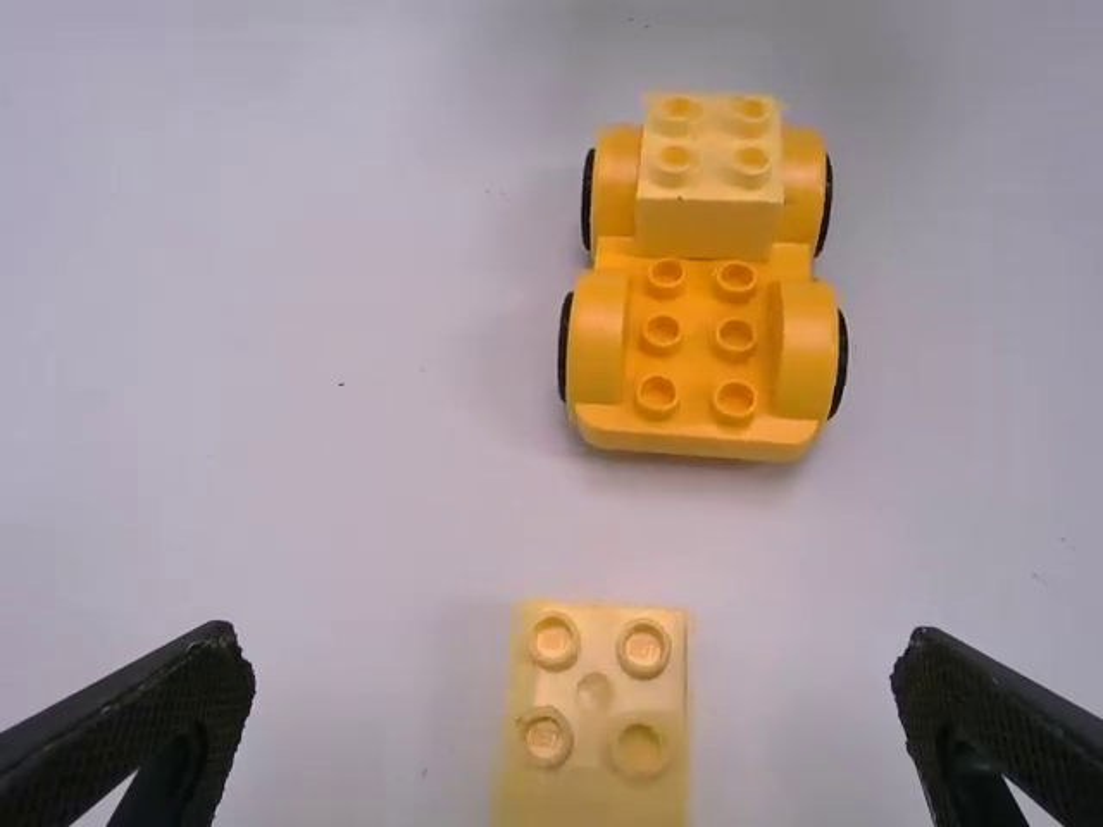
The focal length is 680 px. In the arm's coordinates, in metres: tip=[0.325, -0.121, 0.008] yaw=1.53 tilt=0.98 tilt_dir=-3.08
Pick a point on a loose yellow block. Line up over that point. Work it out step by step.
Loose yellow block: pixel (595, 767)
Going straight down, the gripper lands at: (592, 690)
Offset right in the picture: about 0.000 m
Offset up in the picture: about -0.012 m
Picture right, in the arm's axes = (cos(yaw), sin(yaw)) = (cos(1.53), sin(1.53)) = (0.041, 0.999)
Picture up, in the arm's axes = (-sin(yaw), cos(yaw)) = (-0.999, 0.041)
Move = offset right * picture right + offset up * picture up = 0.000 * (0.041, 0.999) + (-0.012) * (-0.999, 0.041) = (0.012, 0.000) m
New position = tip + move = (0.325, -0.121) + (0.012, 0.000) = (0.337, -0.121) m
Distance to move = sqrt(0.012^2 + 0.000^2) = 0.012 m
Lined up already (within 0.02 m)? 0.012 < 0.02, so yes
